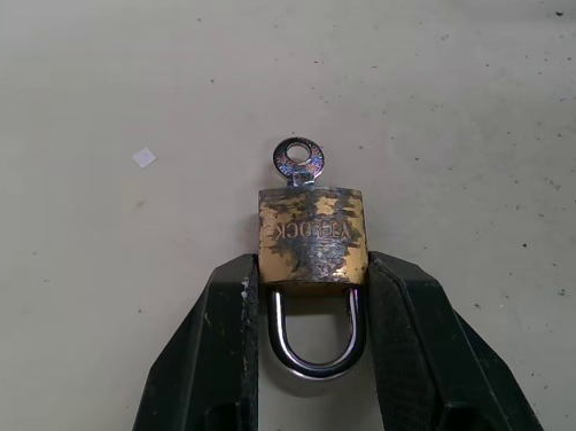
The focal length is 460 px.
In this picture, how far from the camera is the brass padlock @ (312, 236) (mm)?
roughly 102 millimeters
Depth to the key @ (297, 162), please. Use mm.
roughly 117 millimeters
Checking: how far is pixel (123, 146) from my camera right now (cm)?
roughly 12.1 centimeters
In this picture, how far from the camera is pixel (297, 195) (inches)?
roughly 4.2 inches
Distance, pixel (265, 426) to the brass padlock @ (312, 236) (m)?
roughly 0.041 meters
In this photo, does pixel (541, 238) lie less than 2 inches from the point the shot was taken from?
no
